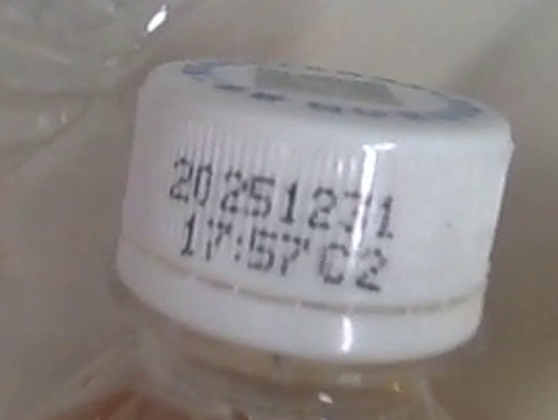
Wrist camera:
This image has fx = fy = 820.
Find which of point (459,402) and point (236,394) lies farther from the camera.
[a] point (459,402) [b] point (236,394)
a

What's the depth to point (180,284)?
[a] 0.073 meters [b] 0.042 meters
a

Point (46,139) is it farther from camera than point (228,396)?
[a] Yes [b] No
a

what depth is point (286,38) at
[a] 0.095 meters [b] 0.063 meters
a

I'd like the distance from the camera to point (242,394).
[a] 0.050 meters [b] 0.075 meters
b

